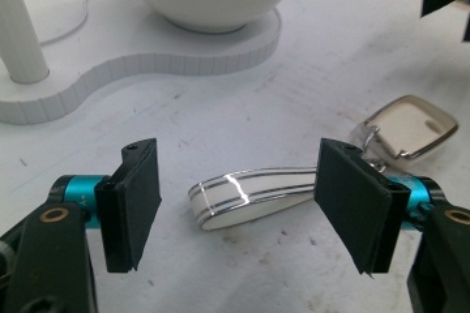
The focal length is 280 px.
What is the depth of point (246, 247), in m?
0.127
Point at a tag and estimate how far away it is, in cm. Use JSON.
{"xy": [409, 128], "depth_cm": 17.6}
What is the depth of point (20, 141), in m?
0.148
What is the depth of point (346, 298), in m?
0.119
